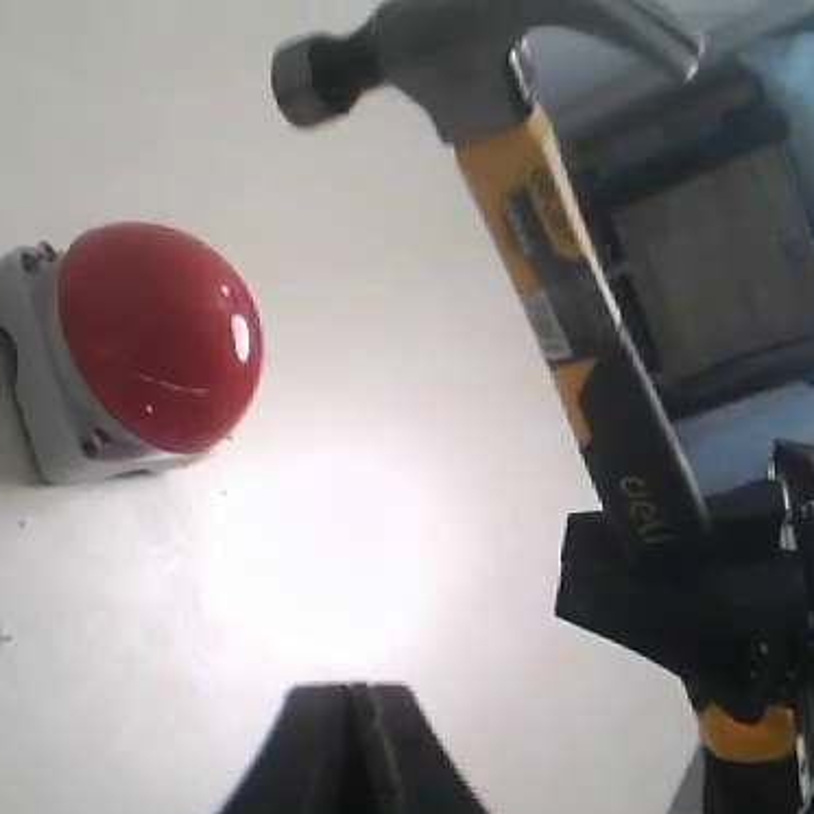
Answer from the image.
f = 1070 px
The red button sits 37.2 centimetres from the camera.
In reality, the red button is 6.8 centimetres wide.
